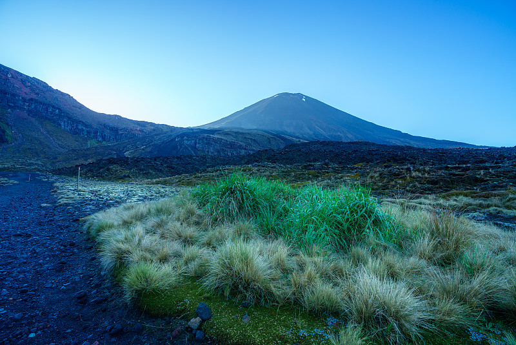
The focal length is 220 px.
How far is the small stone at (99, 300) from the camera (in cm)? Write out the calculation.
Opposite edges: (90, 302), (107, 296)
Real size ≈ 19.7 cm
Apparent size = sqrt((107 - 90)^2 + (302 - 296)^2) = 18 px
Depth = focal length * real size / apparent size = 220 * 19.7 / 18 = 240.8 cm
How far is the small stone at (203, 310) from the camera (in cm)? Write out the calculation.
Opposite edges: (202, 301), (202, 320)
Real size ≈ 17.2 cm
Apparent size = 320 - 301 = 19 px
Depth = focal length * real size / apparent size = 220 * 17.2 / 19 = 199.2 cm
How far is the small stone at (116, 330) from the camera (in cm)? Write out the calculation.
Opposite edges: (107, 329), (123, 329)
Real size ≈ 14.4 cm
Apparent size = 123 - 107 = 16 px
Depth = focal length * real size / apparent size = 220 * 14.4 / 16 = 198.0 cm
